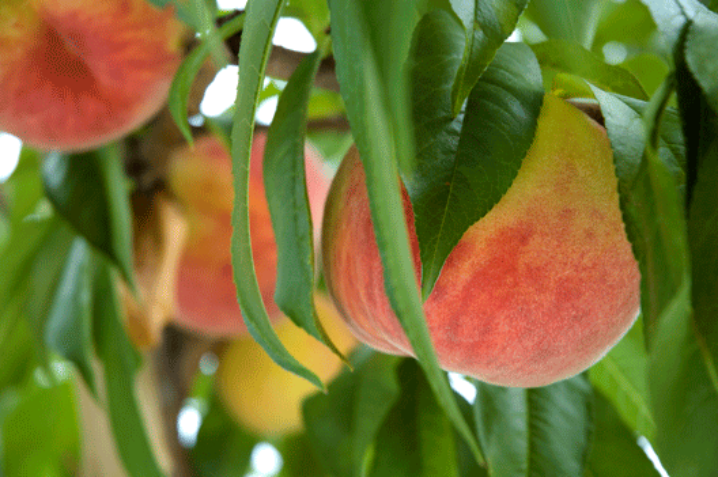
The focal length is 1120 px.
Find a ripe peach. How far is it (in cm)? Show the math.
Location: (505, 265)
Edges: (336, 301), (627, 241)
Span in pixels = sqrt((627 - 336)^2 + (301 - 241)^2) = 297 px
Physical span: about 6.7 cm
Distance from the camera = focal length * physical span / span in pixels = 1120 * 6.7 / 297 = 25.3 cm
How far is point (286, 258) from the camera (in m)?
0.235
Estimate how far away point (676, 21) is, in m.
0.227
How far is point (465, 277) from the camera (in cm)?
25.0
